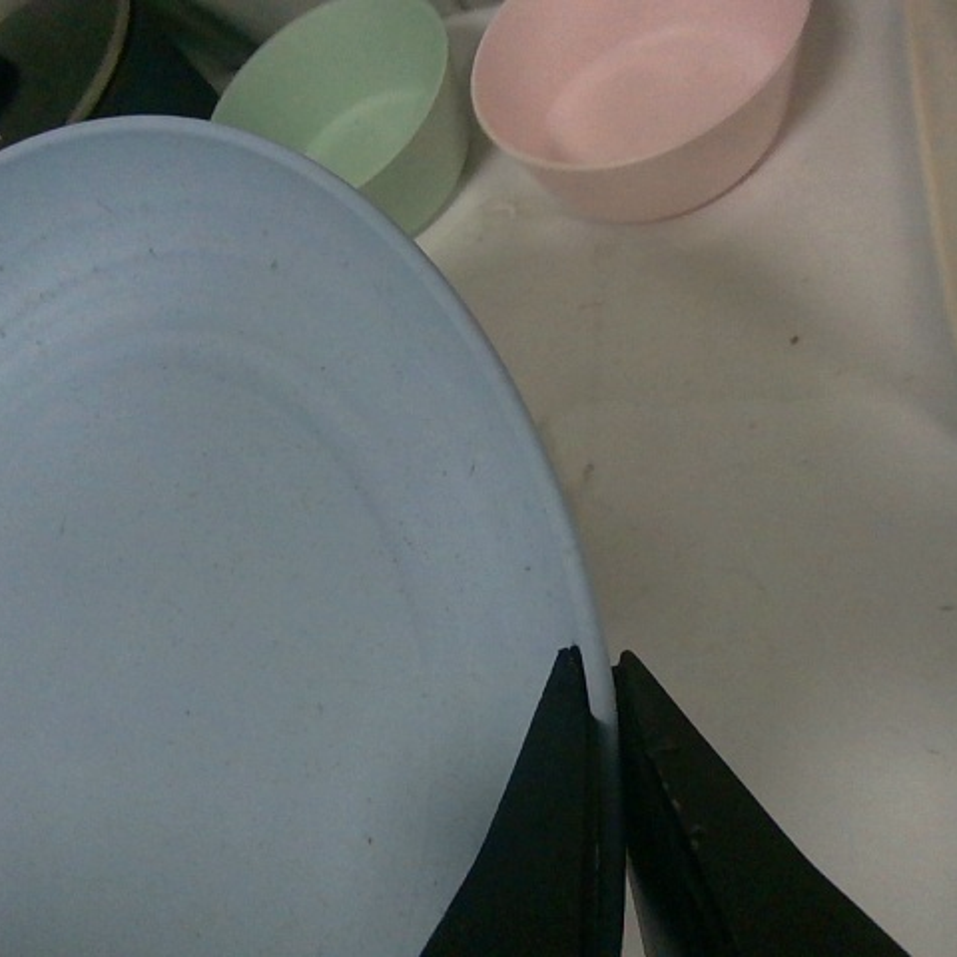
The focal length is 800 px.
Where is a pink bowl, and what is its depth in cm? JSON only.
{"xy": [637, 88], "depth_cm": 30.7}
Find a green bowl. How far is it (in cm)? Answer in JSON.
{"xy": [359, 100], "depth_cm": 35.8}
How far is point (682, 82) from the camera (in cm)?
29.8
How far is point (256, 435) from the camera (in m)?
0.141
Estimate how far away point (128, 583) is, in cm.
14.6
